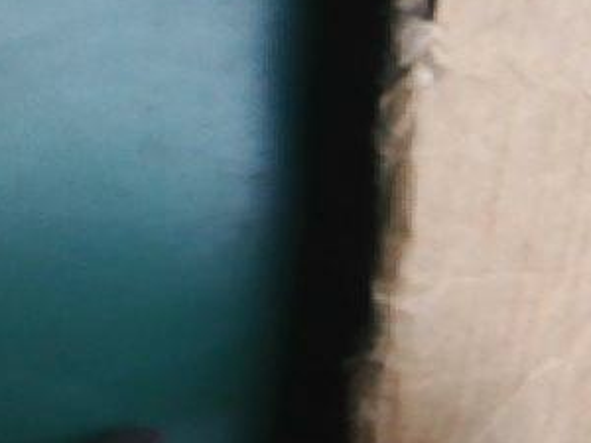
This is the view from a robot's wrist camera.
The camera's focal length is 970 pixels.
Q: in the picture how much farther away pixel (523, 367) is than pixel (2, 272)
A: About 0.036 metres further away.
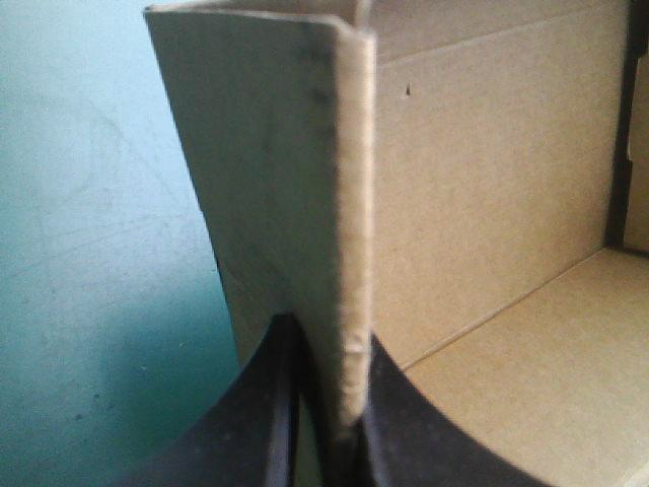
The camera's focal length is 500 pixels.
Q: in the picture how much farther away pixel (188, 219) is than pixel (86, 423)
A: About 0.070 metres further away.
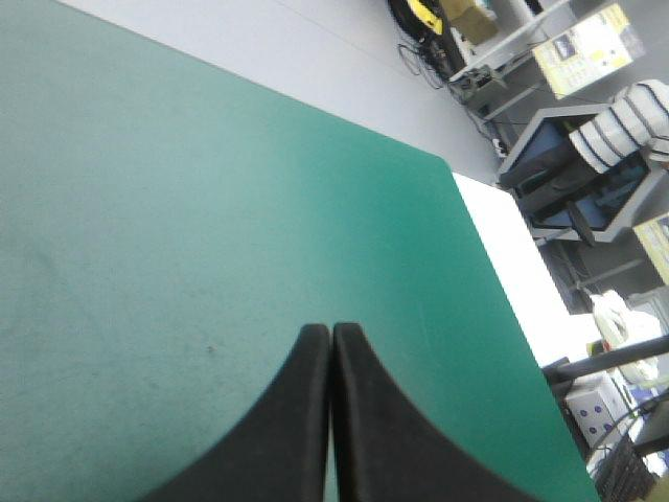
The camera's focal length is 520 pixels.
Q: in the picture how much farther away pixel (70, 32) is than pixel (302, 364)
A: About 0.354 metres further away.
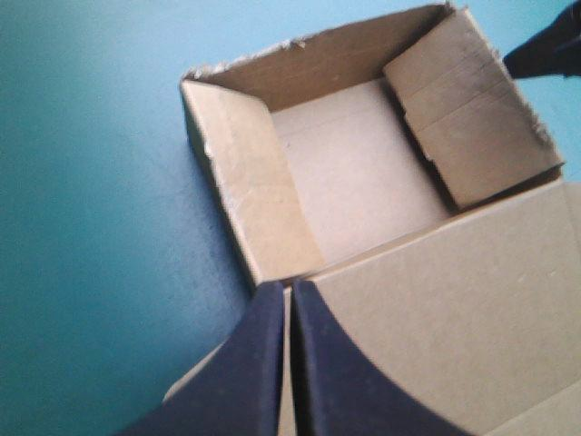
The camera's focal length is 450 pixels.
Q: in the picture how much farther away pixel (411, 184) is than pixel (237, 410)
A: About 0.400 metres further away.
